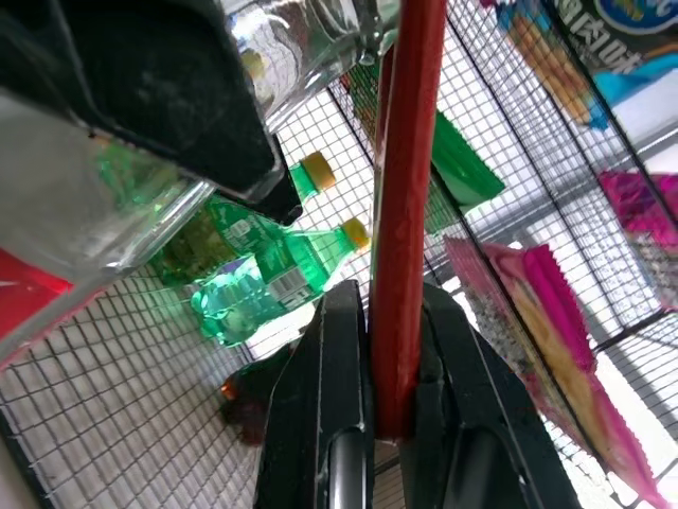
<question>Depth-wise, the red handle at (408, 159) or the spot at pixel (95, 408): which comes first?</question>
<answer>the red handle at (408, 159)</answer>
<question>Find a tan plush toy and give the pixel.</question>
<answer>I can't tell, because I don't see any tan plush toy.</answer>
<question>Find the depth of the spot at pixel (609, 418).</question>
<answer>roughly 20.0 centimeters</answer>
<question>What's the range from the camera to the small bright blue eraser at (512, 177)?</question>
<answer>I can't spot any small bright blue eraser.</answer>
